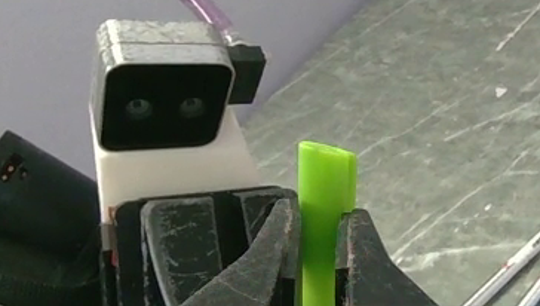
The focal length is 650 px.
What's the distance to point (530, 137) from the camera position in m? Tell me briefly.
It's roughly 0.516 m from the lens.
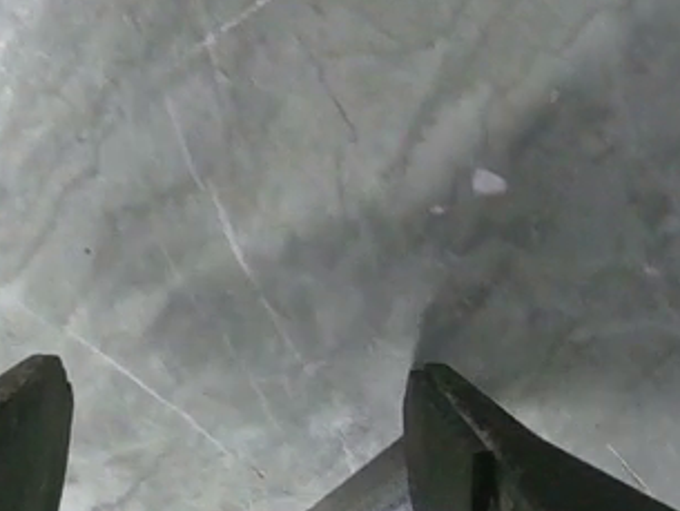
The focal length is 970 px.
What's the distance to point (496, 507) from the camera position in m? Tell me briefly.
It's roughly 0.090 m from the lens.
